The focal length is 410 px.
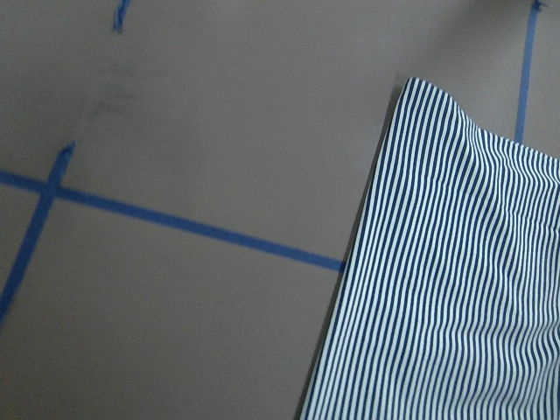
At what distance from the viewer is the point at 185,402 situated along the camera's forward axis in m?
0.269

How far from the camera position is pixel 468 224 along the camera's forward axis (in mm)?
354

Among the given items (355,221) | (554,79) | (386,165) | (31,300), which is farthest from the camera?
(554,79)

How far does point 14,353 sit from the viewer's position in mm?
245

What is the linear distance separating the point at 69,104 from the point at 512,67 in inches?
15.40

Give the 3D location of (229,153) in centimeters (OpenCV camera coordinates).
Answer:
(-3.6, -4.2, 28.9)

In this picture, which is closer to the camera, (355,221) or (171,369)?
(171,369)

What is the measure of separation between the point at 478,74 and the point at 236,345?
0.322 m

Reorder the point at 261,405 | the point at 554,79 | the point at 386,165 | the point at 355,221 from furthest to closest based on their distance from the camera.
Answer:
1. the point at 554,79
2. the point at 386,165
3. the point at 355,221
4. the point at 261,405

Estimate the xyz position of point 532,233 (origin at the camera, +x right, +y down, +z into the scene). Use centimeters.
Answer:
(23.2, 1.9, 37.4)

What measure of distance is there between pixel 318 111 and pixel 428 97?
0.344 feet

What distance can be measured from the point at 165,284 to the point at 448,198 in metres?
0.242

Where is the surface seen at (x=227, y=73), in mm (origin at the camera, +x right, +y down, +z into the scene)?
(-38, -99, 292)

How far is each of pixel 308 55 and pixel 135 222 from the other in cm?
17.9

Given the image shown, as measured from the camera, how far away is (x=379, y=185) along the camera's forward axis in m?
0.328

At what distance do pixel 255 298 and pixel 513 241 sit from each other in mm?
236

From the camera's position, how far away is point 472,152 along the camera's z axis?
1.150 ft

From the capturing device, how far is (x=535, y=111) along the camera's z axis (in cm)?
39.6

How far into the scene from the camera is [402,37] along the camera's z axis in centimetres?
34.8

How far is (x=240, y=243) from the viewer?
285 mm

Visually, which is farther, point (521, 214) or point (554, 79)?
point (554, 79)

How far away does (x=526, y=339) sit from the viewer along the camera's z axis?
352 mm

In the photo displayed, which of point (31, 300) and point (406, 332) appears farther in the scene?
point (406, 332)
